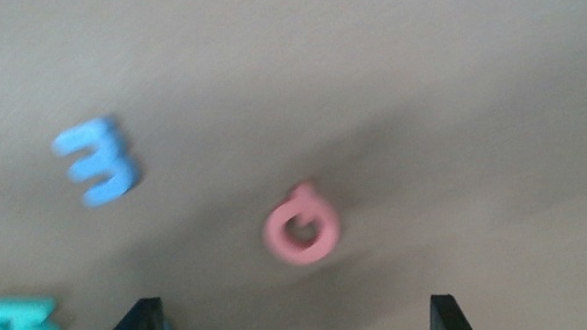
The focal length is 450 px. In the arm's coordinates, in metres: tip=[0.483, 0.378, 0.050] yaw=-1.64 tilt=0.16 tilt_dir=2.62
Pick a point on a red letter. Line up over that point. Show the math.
Red letter: pixel (300, 225)
Where the gripper would land: (311, 237)
Error right in the picture ≈ -0.005 m
Error up in the picture ≈ 0.005 m
Picture right, in the arm's axes = (cos(yaw), sin(yaw)) = (cos(-1.64), sin(-1.64)) = (-0.069, -0.998)
Picture up, in the arm's axes = (-sin(yaw), cos(yaw)) = (0.998, -0.069)
Move = error right × picture right + error up × picture up = -0.005 × (-0.069, -0.998) + 0.005 × (0.998, -0.069) = (0.005, 0.005) m
Goal = tip + move = (0.483, 0.378) + (0.005, 0.005) = (0.488, 0.383) m
Length of the move = √(0.005² + 0.005²) = 0.007 m
Already lined up (within 0.02 m)? 0.007 < 0.02, so yes
